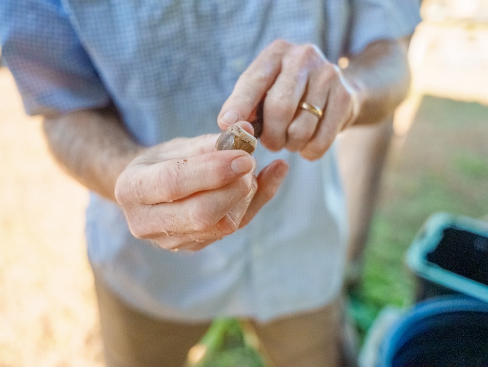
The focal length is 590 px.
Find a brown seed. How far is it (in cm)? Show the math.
Location: (236, 140)
Edges: (217, 139), (257, 141)
Size in the image = √((257 − 217)² + (141 − 139)²) = 40 px
Real size ≈ 2.6 cm
Depth = focal length × real size ÷ size in the image = 590 × 2.6 ÷ 40 = 38.4 cm
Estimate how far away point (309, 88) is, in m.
0.449
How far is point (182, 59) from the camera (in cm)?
54.2
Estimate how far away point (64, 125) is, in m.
0.553
